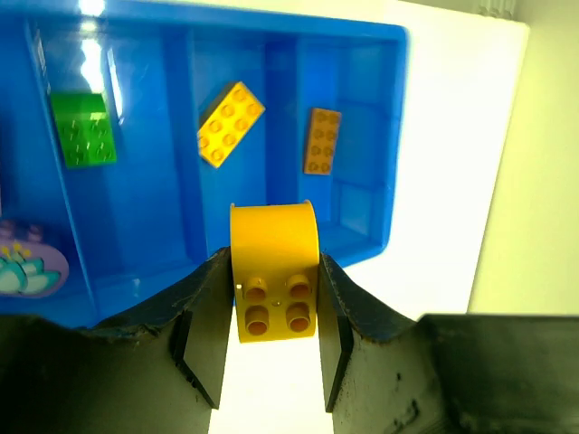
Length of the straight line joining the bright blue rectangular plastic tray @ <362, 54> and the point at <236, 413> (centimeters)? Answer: 41.1 cm
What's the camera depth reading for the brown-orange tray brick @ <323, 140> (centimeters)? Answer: 35.0 cm
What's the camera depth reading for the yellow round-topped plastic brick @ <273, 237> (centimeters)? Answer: 12.6 cm
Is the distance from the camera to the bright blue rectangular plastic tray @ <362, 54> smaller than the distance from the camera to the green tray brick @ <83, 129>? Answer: no
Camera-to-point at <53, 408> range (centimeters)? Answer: 4.2 cm
